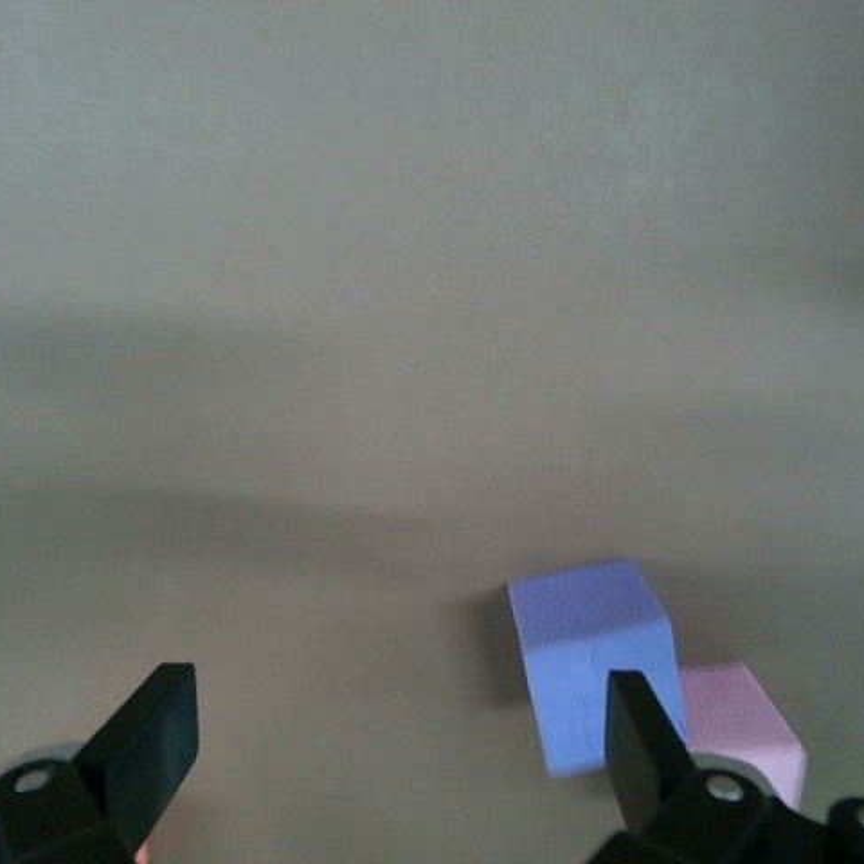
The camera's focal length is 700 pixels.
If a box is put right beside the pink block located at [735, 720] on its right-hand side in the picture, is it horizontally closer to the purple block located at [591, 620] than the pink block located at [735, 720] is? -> no
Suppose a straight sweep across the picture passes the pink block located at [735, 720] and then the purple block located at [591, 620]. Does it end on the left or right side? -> left
